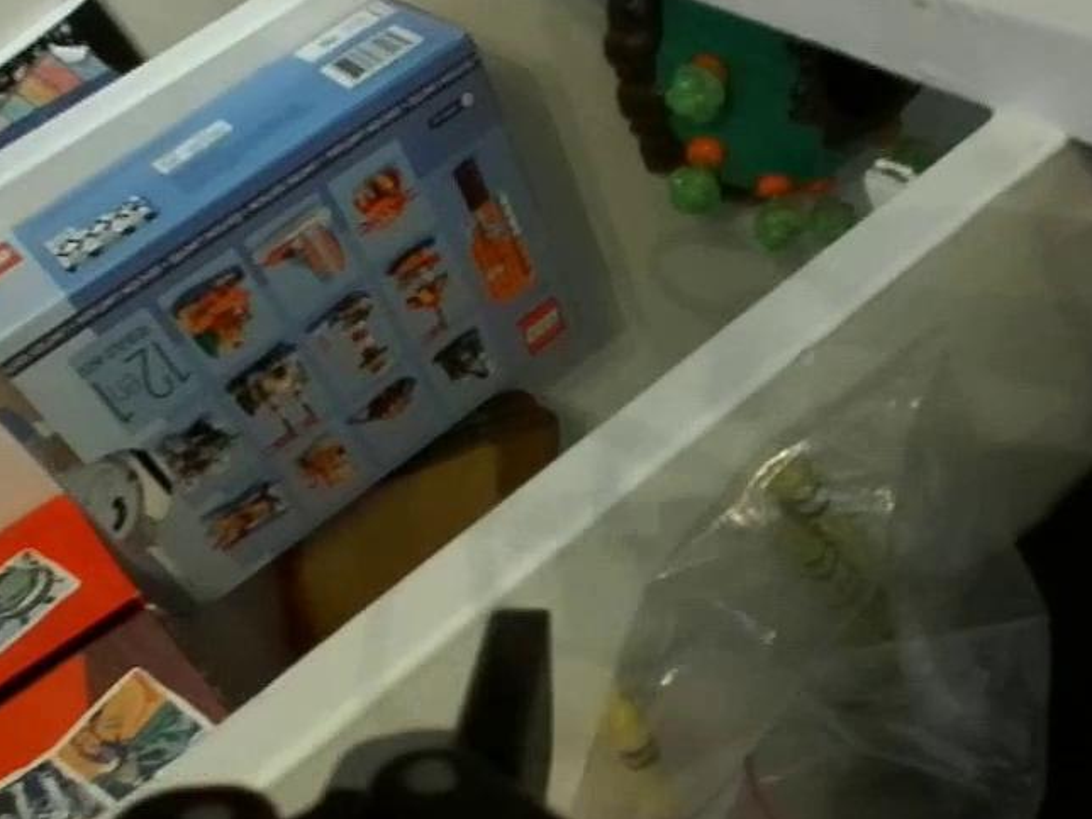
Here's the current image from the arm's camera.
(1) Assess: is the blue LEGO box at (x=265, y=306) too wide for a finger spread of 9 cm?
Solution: Yes.
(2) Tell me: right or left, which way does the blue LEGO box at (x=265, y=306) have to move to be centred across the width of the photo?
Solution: right
